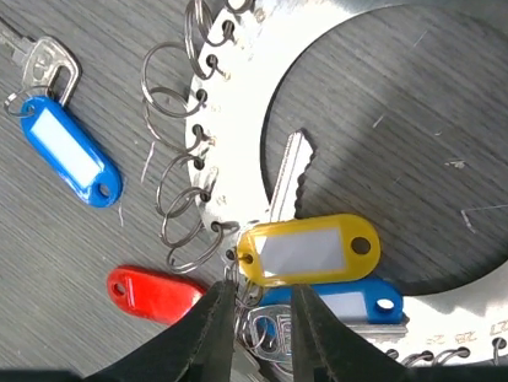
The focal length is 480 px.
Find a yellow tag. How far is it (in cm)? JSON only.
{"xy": [330, 248], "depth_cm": 15.5}
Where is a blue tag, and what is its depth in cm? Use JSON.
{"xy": [71, 152], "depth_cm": 17.9}
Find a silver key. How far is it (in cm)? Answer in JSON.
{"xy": [42, 58], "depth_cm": 17.3}
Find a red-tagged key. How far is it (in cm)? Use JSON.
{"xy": [145, 294], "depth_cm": 19.3}
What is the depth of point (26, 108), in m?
0.18
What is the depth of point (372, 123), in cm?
14.4
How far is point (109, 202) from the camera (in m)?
0.18
